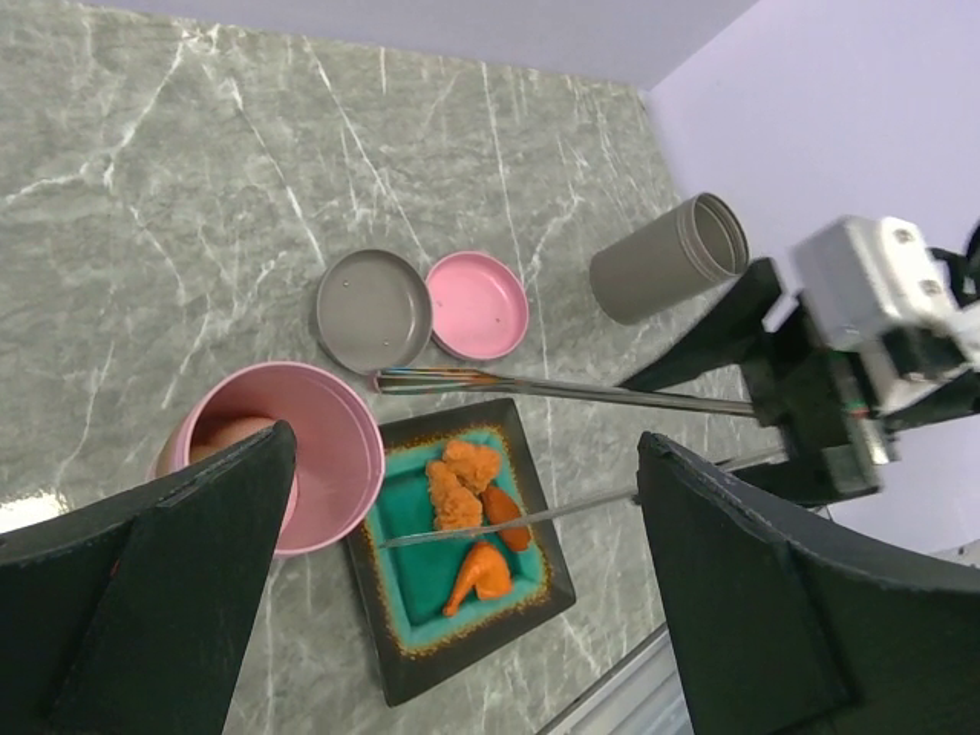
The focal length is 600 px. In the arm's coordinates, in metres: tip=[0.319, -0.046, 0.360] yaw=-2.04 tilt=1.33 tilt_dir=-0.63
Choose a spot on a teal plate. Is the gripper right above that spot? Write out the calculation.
Teal plate: at (423, 646)
Spot straight below the gripper: (199, 555)
Gap right in the picture ≈ 0.174 m
Gap up in the picture ≈ -0.059 m
Picture right, in the arm's axes = (cos(yaw), sin(yaw)) = (cos(-2.04), sin(-2.04)) = (-0.452, -0.892)
Picture up, in the arm's axes = (-sin(yaw), cos(yaw)) = (0.892, -0.452)
Move = gap right × picture right + gap up × picture up = 0.174 × (-0.452, -0.892) + (-0.059) × (0.892, -0.452) = (-0.131, -0.129) m
New position = tip + move = (0.319, -0.046) + (-0.131, -0.129) = (0.188, -0.175) m
Distance to move = √((-0.131)² + (-0.129)²) = 0.184 m
Lined up (within 0.02 m)? 0.184 ≥ 0.02, so no
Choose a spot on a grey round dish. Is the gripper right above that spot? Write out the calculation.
Grey round dish: at (372, 297)
Spot straight below the gripper: (199, 555)
Gap right in the picture ≈ 0.098 m
Gap up in the picture ≈ 0.228 m
Picture right, in the arm's axes = (cos(yaw), sin(yaw)) = (cos(-2.04), sin(-2.04)) = (-0.452, -0.892)
Picture up, in the arm's axes = (-sin(yaw), cos(yaw)) = (0.892, -0.452)
Move = gap right × picture right + gap up × picture up = 0.098 × (-0.452, -0.892) + 0.228 × (0.892, -0.452) = (0.159, -0.190) m
New position = tip + move = (0.319, -0.046) + (0.159, -0.190) = (0.478, -0.236) m
Distance to move = √(0.159² + (-0.190)²) = 0.248 m
Lined up (within 0.02 m)? 0.248 ≥ 0.02, so no
